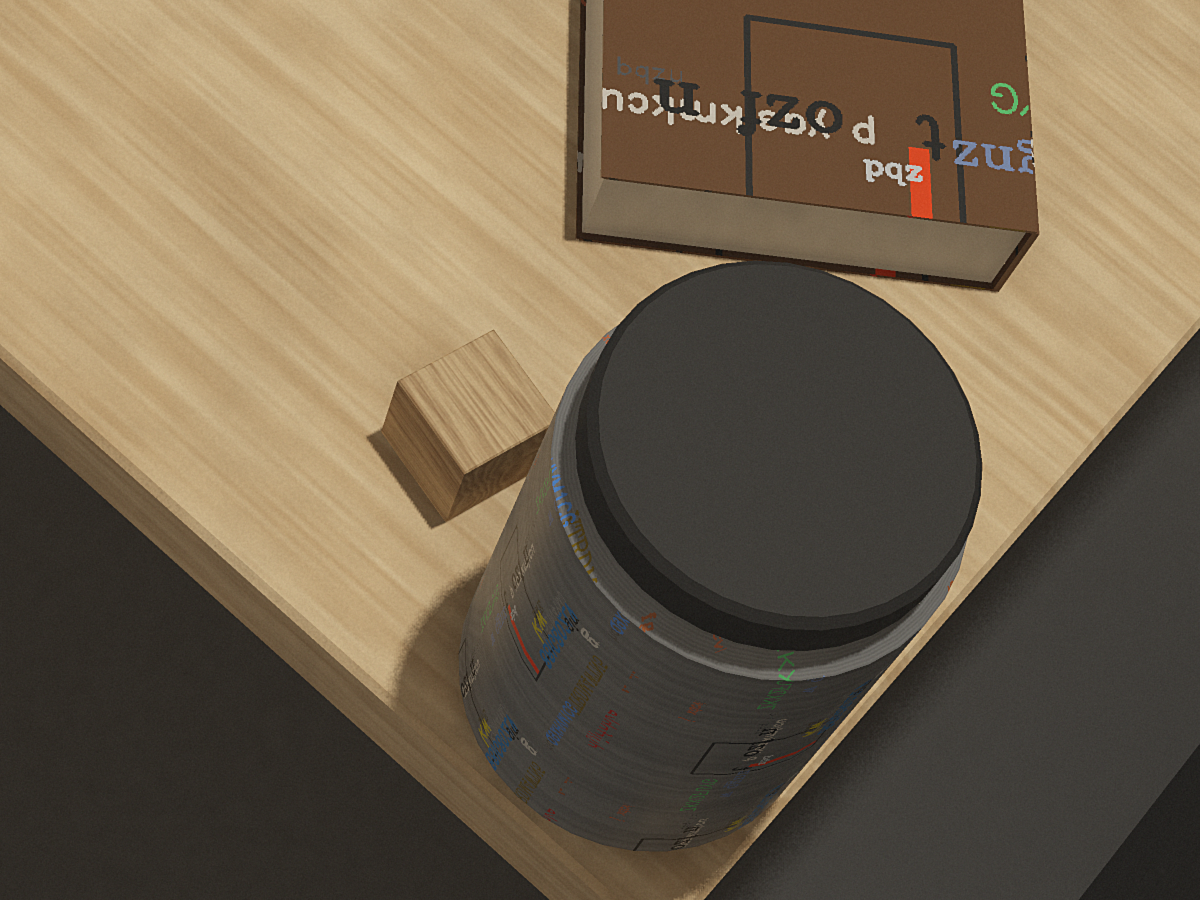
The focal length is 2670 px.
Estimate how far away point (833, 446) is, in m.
0.535
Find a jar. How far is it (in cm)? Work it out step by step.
Pixel: (717, 553)
Edge pixels: (551, 420), (868, 689)
Size in pixels = √((868 − 551)² + (689 − 420)²) = 416 px
Real size ≈ 8.7 cm
Depth = focal length × real size / size in pixels = 2670 × 8.7 / 416 = 55.8 cm
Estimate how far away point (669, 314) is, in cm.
54.1
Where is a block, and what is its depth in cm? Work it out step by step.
Pixel: (467, 424)
Edge pixels: (407, 467), (530, 379)
Size in pixels = √((530 − 407)² + (467 − 379)²) = 151 px
Real size ≈ 3.9 cm
Depth = focal length × real size / size in pixels = 2670 × 3.9 / 151 = 69.0 cm
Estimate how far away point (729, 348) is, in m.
0.540
